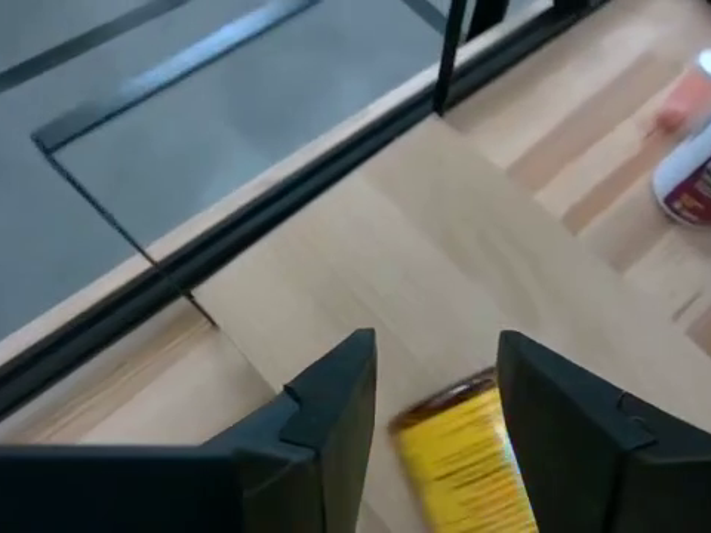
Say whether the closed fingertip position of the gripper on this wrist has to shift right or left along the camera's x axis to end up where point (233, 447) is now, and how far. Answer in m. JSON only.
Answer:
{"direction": "left", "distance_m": 0.035}

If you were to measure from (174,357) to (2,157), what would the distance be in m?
1.321

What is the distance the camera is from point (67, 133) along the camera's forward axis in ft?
4.428

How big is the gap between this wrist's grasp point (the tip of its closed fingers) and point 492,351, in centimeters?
16.2

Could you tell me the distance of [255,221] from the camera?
328 mm

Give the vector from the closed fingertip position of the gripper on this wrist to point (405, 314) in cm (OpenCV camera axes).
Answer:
(0.8, 0.7, 16.0)

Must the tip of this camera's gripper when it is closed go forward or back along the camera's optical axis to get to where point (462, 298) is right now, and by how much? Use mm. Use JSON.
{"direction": "forward", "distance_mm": 163}

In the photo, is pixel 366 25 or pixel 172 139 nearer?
pixel 172 139

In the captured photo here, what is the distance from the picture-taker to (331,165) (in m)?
0.341

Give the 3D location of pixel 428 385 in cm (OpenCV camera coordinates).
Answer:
(3.9, 6.4, 25.3)

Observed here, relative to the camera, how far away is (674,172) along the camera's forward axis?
1.042ft

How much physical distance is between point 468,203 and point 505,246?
1.42 inches

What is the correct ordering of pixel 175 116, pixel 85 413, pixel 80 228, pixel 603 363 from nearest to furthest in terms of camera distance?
pixel 603 363
pixel 85 413
pixel 80 228
pixel 175 116

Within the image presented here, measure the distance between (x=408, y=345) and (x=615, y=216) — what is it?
192 mm

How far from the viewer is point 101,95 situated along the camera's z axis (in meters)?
1.393

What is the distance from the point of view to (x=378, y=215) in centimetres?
29.3

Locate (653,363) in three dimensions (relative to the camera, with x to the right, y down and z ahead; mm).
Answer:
(166, 54, 250)

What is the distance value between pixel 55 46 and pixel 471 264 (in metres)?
1.646

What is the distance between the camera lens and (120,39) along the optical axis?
1.478 meters

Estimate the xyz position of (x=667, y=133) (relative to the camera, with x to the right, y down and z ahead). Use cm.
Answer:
(24.9, -10.6, 35.9)

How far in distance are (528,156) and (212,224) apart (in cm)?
23.3

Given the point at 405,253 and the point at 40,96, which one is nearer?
the point at 405,253

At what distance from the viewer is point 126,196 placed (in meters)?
1.279

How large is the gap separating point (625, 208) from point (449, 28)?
0.184 m

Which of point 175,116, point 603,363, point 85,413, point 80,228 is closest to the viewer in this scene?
point 603,363

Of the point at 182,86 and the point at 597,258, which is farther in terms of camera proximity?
the point at 182,86

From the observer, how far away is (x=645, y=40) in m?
0.397
